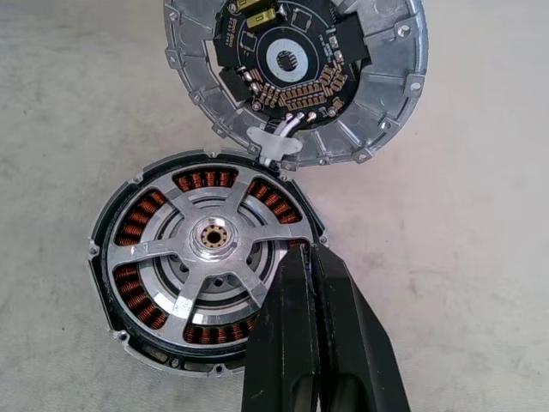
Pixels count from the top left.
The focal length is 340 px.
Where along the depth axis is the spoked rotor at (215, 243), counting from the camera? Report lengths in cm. 11.9 centimetres
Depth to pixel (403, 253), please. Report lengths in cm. 15.4 centimetres
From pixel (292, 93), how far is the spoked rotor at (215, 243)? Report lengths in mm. 57 millimetres
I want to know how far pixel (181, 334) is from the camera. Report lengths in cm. 10.7 centimetres
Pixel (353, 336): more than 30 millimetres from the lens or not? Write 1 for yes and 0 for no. 1
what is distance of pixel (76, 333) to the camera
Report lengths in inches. 4.7 inches
